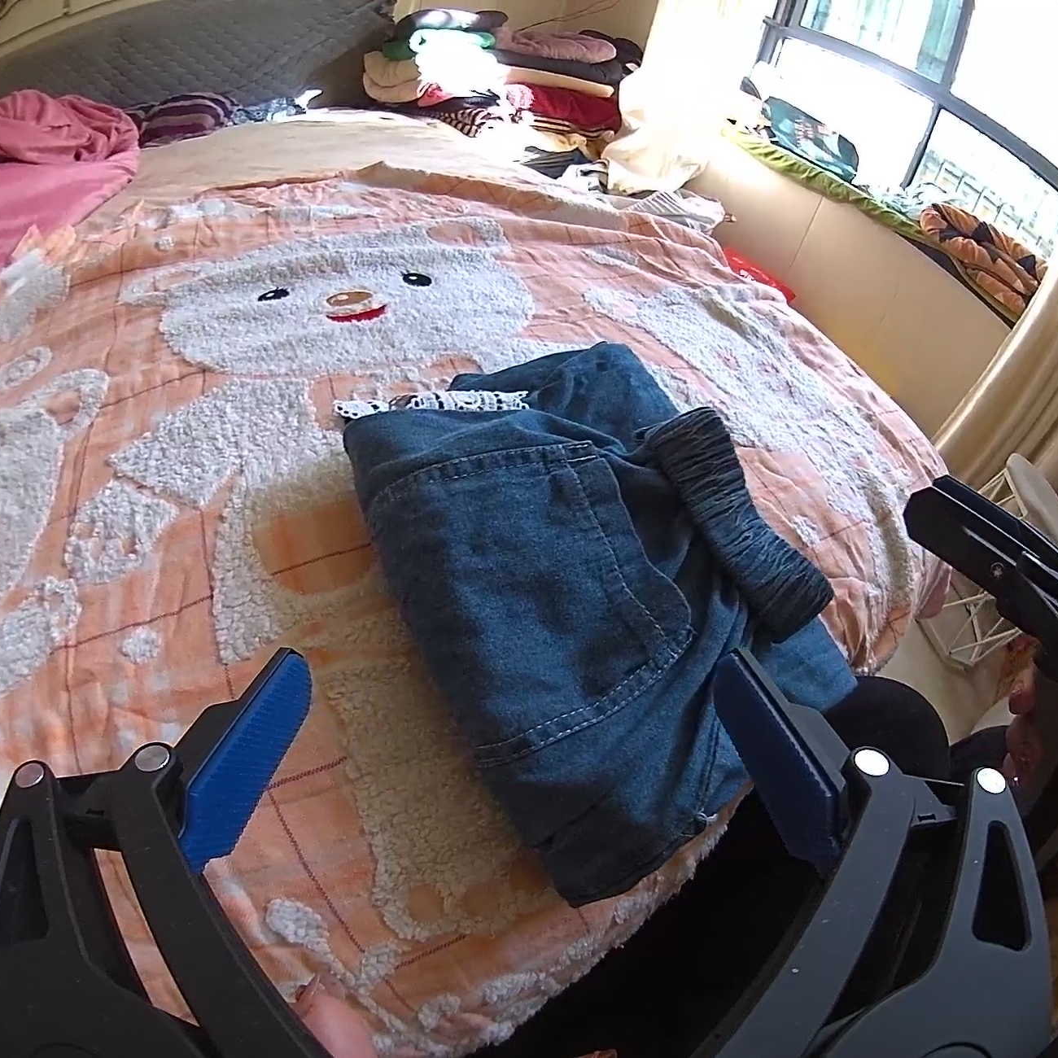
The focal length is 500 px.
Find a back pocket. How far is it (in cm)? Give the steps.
Position in the image: (538, 608)
Edge pixels: (416, 642), (634, 532)
Size in the image = sqrt((634 - 416)^2 + (642 - 532)^2) = 244 px
Physical size ≈ 8.4 cm
Depth = focal length * physical size / size in the image = 500 * 8.4 / 244 = 17.2 cm
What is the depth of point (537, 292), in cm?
39.2
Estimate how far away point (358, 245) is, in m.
0.40
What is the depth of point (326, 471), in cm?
22.7
